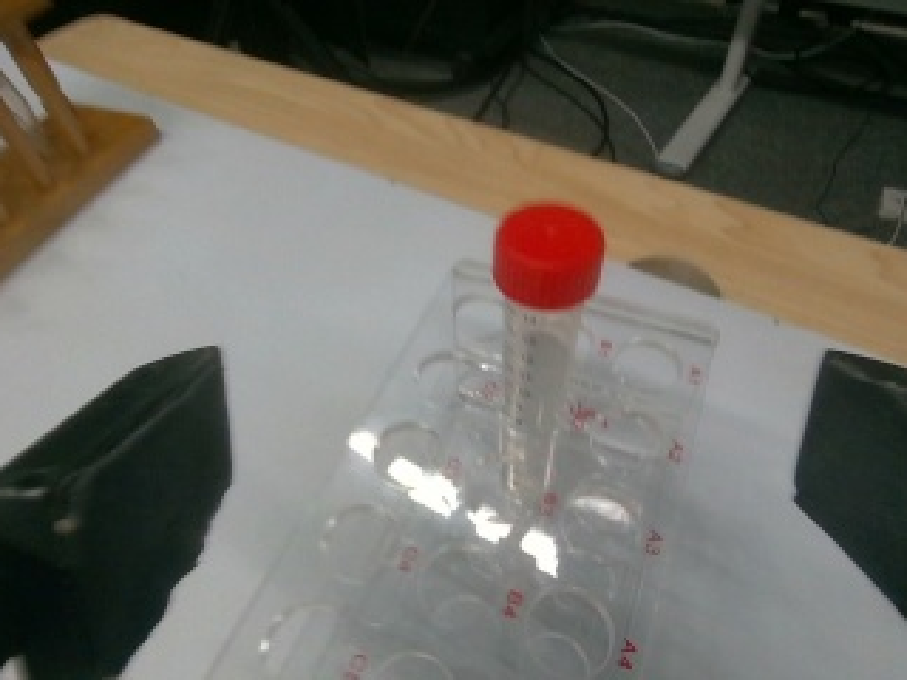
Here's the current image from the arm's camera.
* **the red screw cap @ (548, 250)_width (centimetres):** 2.0
